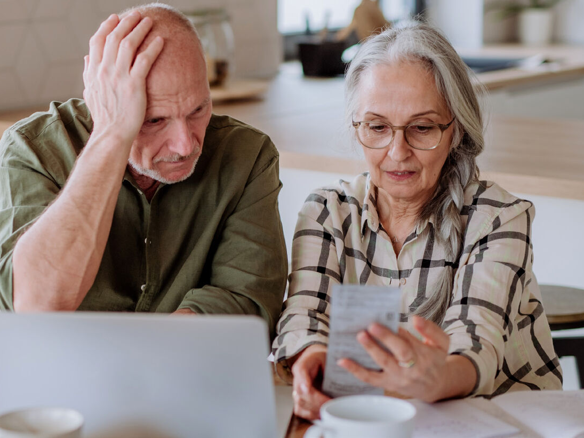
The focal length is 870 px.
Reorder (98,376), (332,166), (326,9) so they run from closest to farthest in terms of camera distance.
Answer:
1. (98,376)
2. (332,166)
3. (326,9)

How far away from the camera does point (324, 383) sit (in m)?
1.02

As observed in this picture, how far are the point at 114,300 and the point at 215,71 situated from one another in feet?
5.43

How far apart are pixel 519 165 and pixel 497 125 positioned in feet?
1.95

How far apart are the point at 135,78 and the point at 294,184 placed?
123 cm

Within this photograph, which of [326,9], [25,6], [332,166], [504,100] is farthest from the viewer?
[326,9]

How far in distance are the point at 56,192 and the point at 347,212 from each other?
48cm

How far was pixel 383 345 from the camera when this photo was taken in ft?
3.20

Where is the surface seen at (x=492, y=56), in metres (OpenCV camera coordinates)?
(0.94, -0.76, 4.10)

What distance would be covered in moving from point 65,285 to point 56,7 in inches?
67.7

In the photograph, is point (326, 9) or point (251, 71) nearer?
point (251, 71)

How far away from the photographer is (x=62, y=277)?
1.24m

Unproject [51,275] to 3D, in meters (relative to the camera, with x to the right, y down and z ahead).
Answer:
(-0.34, 0.08, 1.24)

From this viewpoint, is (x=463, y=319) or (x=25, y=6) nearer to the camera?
(x=463, y=319)

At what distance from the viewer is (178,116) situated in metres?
1.31

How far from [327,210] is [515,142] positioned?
1.12 metres

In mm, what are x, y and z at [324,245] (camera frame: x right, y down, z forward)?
(53, 43, 1417)

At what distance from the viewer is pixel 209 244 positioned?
4.71 ft

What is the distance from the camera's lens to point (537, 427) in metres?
1.02

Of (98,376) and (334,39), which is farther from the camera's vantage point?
(334,39)

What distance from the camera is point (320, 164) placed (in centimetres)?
222

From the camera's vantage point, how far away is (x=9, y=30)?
261 centimetres

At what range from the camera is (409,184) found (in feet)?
4.59
